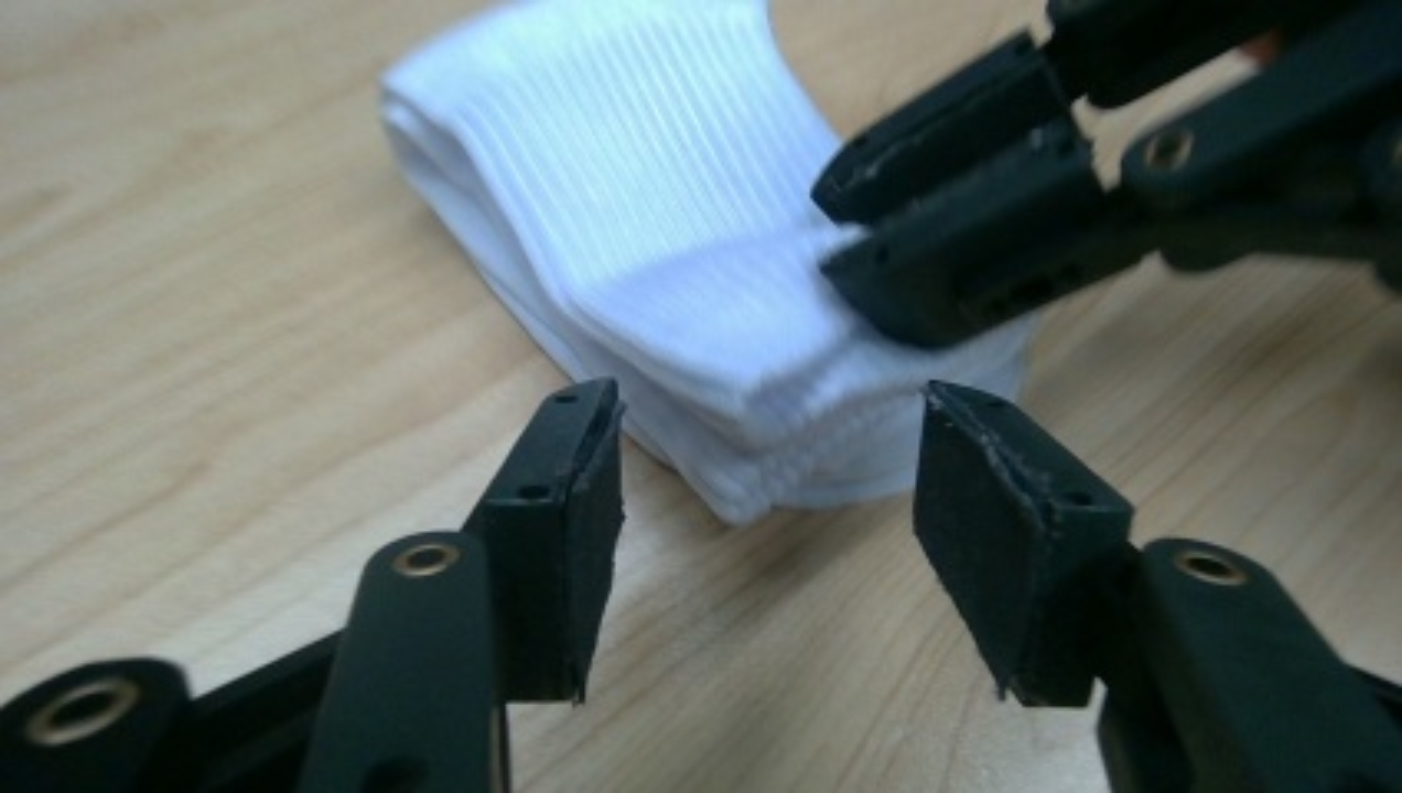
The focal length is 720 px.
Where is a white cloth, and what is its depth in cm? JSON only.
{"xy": [616, 140], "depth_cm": 13.6}
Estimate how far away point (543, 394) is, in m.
0.143
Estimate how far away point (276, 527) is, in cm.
12.6
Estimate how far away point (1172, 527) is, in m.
0.132
